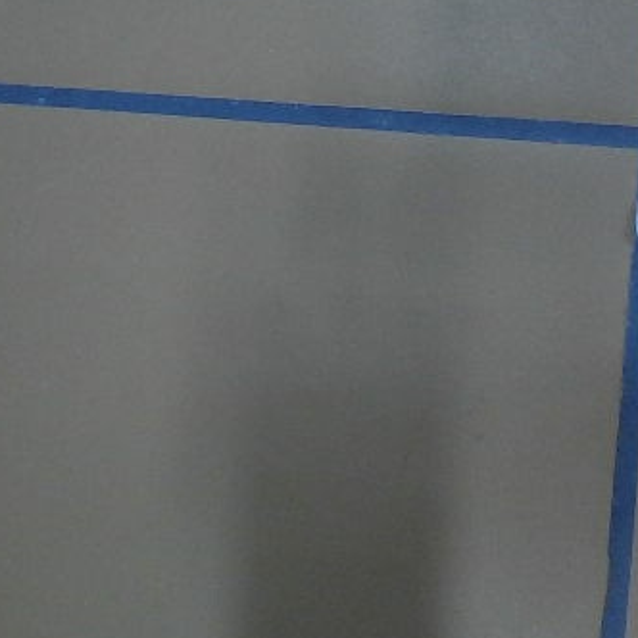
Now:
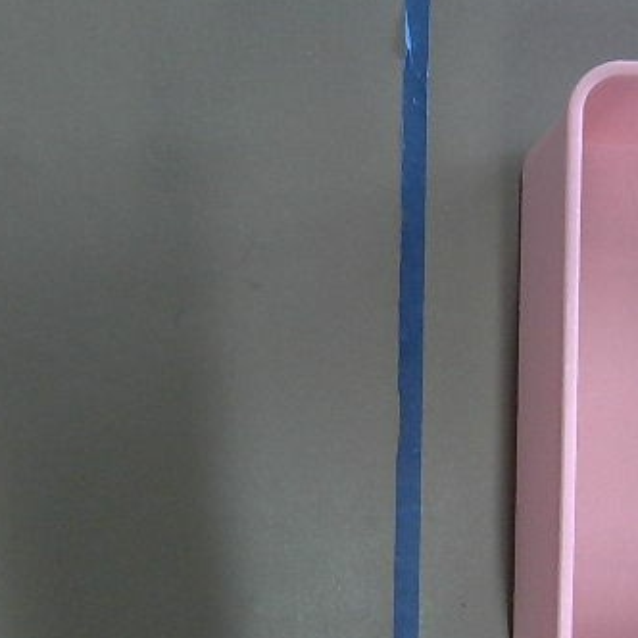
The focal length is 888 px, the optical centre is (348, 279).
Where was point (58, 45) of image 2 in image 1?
[327, 211]
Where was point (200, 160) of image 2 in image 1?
[439, 320]
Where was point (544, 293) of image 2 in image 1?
out of view
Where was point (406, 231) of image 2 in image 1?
[625, 402]
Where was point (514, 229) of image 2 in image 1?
out of view
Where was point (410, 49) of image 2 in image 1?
out of view
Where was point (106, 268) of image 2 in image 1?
[347, 407]
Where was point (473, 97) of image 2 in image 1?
out of view
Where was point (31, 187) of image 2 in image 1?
[290, 330]
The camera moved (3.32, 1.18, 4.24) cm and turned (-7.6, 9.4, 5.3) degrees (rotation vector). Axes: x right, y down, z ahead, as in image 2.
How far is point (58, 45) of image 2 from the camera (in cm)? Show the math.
Match in image 1: (327, 211)
Lens distortion: small
Without the rotation = (327, 211) rotated by (7.6, -9.4, -5.3) degrees = (165, 97)
Shift in x = 165 - 58 = 107 px
Pixels from centre = 165 - 348 = -183 px
Depth = (focal length · move right - pixels from centre · move ahead) / shift = (888 · 3.32 - (-183) · 4.24) / 107 = (2948.16 - (-775.92)) / 107 = 3724.08 / 107 = 34.8 cm
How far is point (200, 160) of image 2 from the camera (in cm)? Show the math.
Match in image 1: (439, 320)
Lens distortion: small
Without the rotation = (439, 320) rotated by (7.6, -9.4, -5.3) degrees = (291, 200)
Shift in x = 291 - 200 = 91 px
Pixels from centre = 291 - 348 = -57 px
Depth = (focal length · move right - pixels from centre · move ahead) / shift = (888 · 3.32 - (-57) · 4.24) / 91 = (2948.16 - (-241.68)) / 91 = 3189.84 / 91 = 35.1 cm
